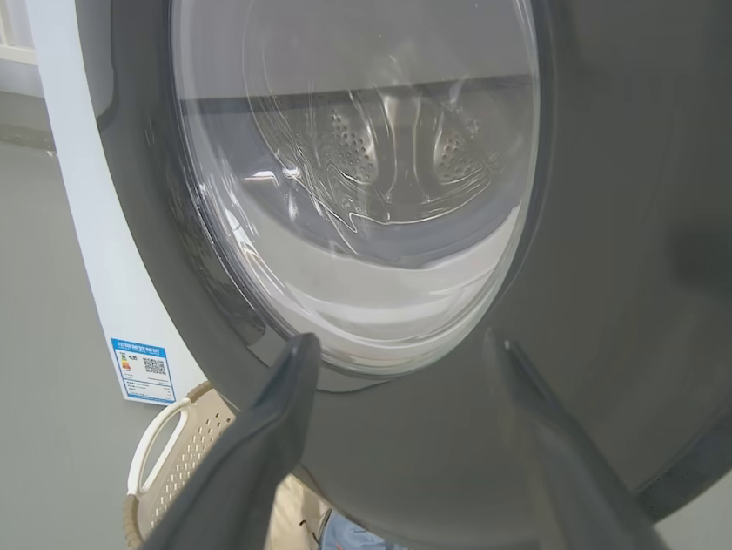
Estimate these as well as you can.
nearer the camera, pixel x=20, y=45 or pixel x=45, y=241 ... pixel x=45, y=241
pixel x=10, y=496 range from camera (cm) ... 50.2
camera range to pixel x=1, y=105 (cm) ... 124.4
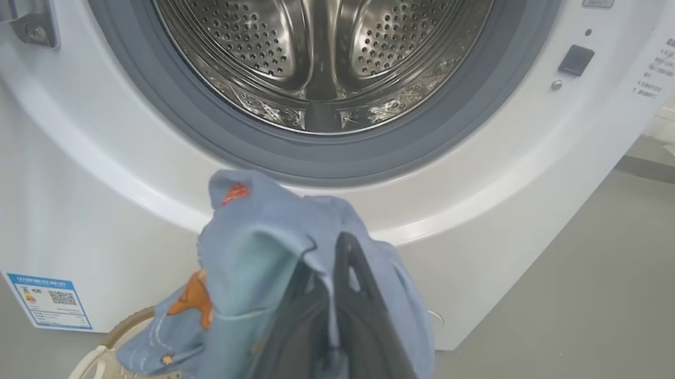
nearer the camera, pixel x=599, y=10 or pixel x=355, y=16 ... pixel x=599, y=10
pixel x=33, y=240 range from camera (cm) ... 34.6
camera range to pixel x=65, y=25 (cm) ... 24.0
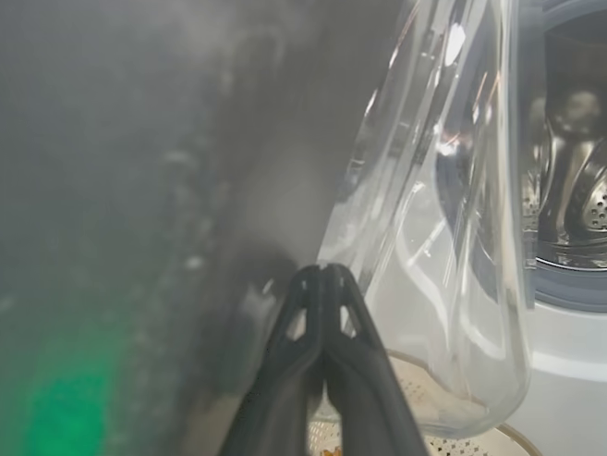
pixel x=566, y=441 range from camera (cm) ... 53.4
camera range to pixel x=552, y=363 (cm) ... 51.2
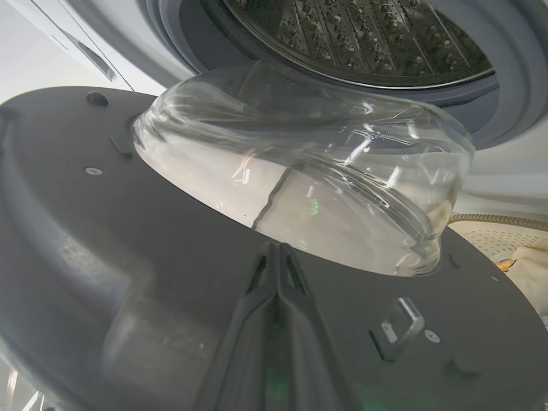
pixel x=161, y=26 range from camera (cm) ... 24.9
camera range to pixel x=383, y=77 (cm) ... 36.2
